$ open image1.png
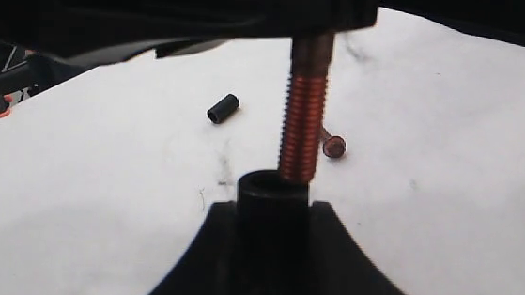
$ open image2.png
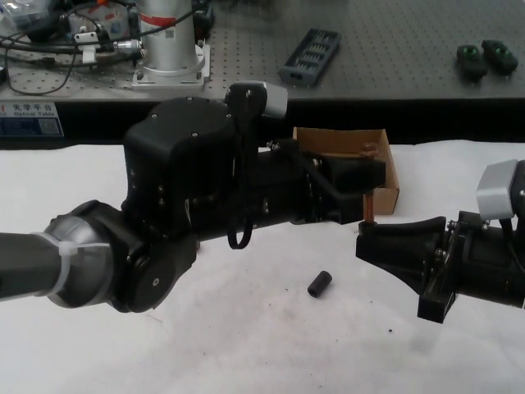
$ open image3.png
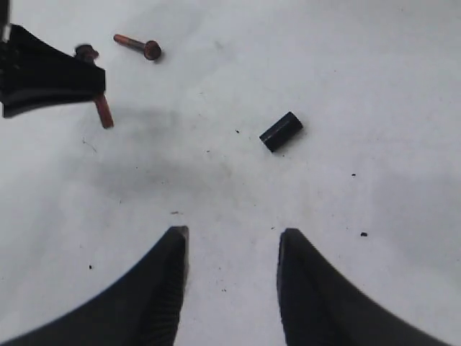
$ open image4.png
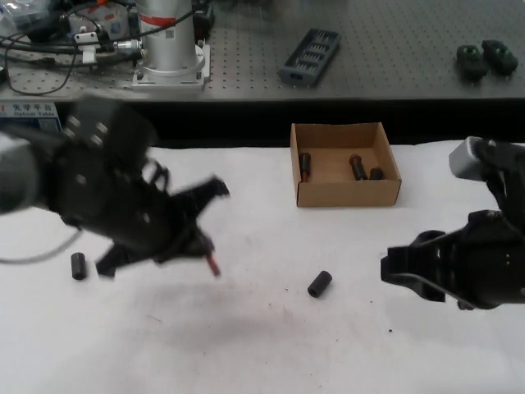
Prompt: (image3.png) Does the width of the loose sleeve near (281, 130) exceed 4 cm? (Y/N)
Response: N

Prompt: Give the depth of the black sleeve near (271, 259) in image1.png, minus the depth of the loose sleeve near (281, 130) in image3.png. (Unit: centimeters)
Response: -17.5 cm

